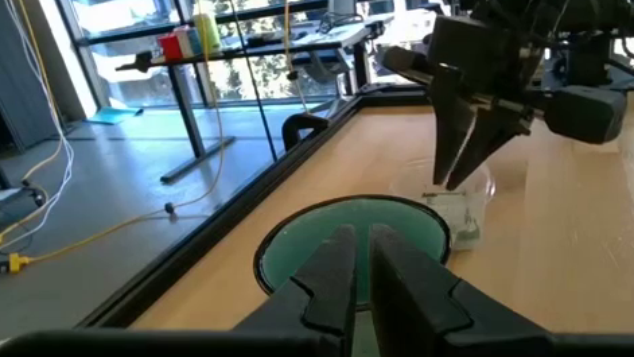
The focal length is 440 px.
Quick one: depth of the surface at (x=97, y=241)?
2077 millimeters
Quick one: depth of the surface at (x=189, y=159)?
2810 millimeters
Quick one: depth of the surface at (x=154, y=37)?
3544 millimeters
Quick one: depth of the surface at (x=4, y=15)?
3198 millimeters
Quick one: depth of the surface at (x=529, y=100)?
301 millimeters
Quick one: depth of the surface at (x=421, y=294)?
70 millimeters
